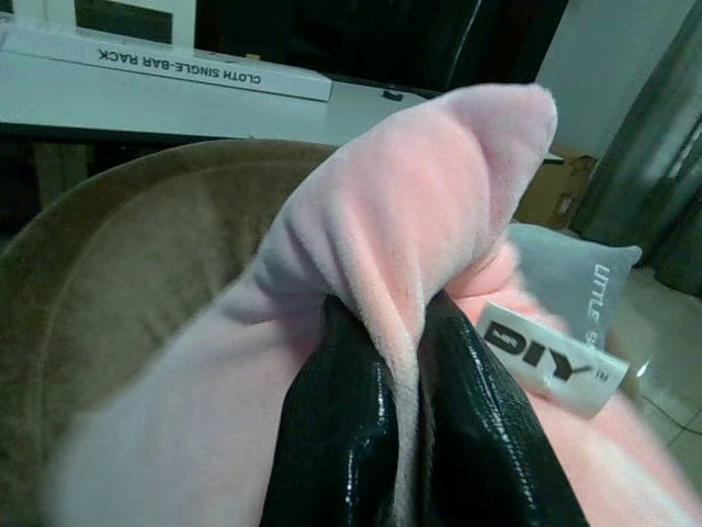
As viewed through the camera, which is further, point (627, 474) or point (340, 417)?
point (627, 474)

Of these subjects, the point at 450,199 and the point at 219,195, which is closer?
the point at 450,199

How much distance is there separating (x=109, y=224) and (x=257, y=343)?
18.15 inches

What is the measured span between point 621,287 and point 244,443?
0.54 m

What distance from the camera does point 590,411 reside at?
0.09 m

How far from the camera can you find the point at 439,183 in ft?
0.29

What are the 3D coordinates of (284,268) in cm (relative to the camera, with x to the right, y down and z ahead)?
(-1.6, 0.2, 10.6)

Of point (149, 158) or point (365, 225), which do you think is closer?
point (365, 225)

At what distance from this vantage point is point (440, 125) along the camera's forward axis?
0.316 feet

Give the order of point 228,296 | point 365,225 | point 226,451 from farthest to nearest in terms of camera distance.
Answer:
point 228,296 → point 226,451 → point 365,225

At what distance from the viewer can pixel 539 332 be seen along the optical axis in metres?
0.10

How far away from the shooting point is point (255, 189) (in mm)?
622

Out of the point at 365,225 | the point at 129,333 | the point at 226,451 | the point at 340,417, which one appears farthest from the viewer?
the point at 129,333

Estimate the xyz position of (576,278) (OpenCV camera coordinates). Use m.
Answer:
(0.266, 0.021, 0.525)

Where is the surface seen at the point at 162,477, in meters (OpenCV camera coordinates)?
(-0.047, 0.053, 0.109)

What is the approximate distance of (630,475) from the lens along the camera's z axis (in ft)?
0.30

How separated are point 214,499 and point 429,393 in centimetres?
6.3

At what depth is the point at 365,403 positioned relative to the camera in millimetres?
62

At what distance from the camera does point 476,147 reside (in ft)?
0.31

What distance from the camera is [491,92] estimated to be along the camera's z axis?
0.10m

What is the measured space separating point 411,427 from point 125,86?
92.3cm

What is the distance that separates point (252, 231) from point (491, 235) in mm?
549

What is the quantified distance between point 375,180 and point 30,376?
0.46m
